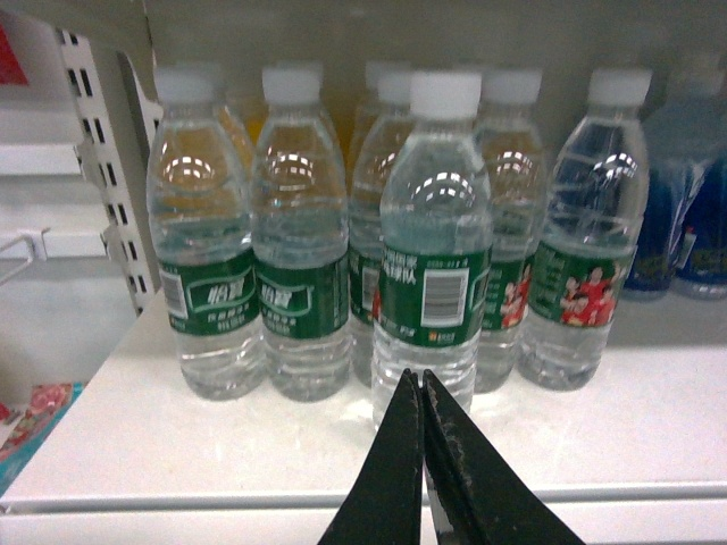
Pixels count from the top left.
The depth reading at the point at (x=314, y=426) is 31.9 cm.
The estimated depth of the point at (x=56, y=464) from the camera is 29.1 cm.
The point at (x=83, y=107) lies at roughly 48.7 cm from the camera.
